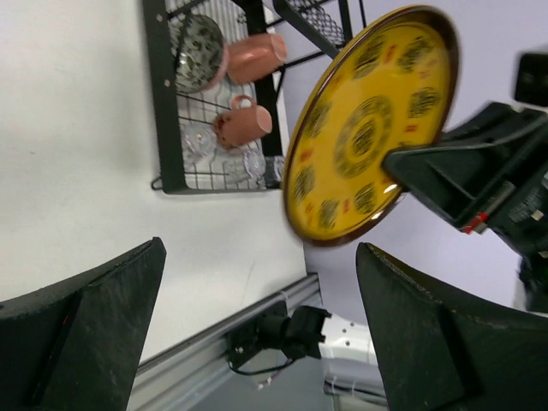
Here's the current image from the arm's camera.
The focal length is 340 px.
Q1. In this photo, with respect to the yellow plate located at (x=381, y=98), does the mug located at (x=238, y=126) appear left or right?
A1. Left.

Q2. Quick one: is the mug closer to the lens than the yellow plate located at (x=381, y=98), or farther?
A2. Farther.

